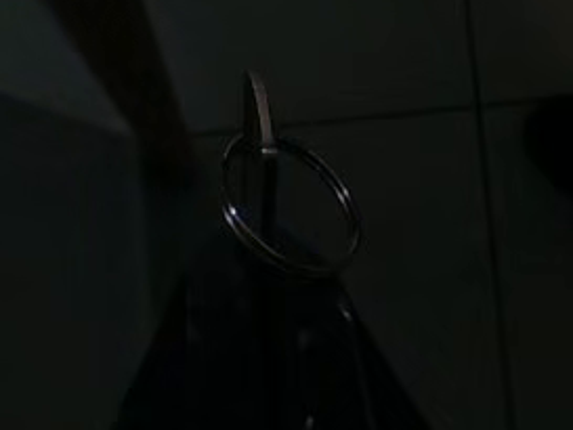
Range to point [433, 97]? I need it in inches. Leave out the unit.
27.3
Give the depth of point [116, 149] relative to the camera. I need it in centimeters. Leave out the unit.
62.7
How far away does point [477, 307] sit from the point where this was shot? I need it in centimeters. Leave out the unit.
68.8
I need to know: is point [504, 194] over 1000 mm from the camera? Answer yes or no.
No
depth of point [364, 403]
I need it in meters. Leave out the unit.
0.080
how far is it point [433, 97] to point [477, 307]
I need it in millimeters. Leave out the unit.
171
